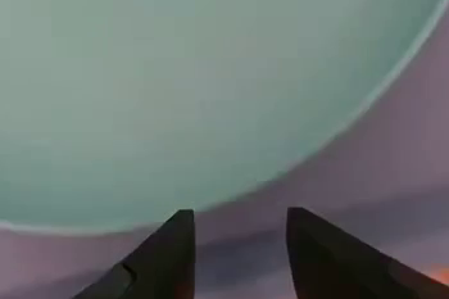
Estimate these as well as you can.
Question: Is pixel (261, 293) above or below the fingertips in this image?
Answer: Below

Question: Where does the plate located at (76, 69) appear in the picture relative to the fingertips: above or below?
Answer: Above

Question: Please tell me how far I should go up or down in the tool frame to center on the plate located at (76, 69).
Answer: Up 3.1 centimetres

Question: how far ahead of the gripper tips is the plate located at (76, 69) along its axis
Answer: 5.6 centimetres

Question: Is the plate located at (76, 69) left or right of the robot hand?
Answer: Left

